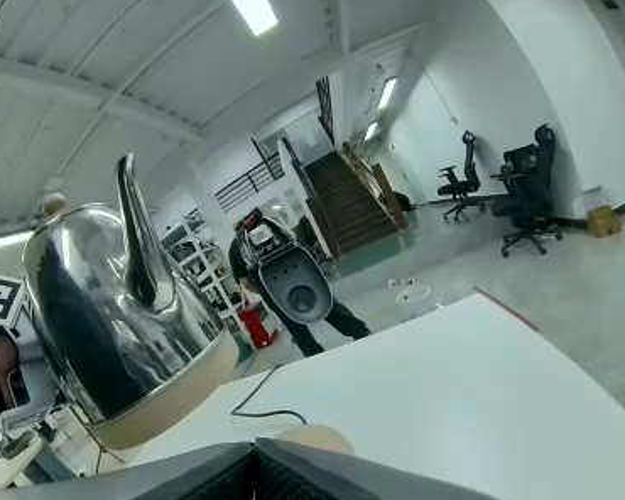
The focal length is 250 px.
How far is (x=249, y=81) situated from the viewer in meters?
2.848

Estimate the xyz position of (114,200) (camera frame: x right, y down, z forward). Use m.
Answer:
(-2.947, -0.924, 3.242)

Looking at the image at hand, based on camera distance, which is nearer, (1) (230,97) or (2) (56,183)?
(2) (56,183)

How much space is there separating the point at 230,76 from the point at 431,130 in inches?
138.94

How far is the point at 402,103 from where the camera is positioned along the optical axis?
4.931 m

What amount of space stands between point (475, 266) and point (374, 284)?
121.1 cm

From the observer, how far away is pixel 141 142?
260.7 cm

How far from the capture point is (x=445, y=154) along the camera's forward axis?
4.493 m

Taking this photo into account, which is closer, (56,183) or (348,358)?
(348,358)

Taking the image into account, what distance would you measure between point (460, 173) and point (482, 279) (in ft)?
9.055

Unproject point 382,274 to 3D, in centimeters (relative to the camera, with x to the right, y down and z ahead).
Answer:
(94.8, 30.9, 348.2)

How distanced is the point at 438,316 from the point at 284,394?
1.145ft

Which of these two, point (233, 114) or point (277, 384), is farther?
point (233, 114)

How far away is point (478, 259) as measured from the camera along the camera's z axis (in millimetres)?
2603

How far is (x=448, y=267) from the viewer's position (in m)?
2.752

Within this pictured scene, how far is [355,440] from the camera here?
0.275 meters

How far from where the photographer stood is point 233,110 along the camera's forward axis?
310.0 cm

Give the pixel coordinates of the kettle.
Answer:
(117, 316)
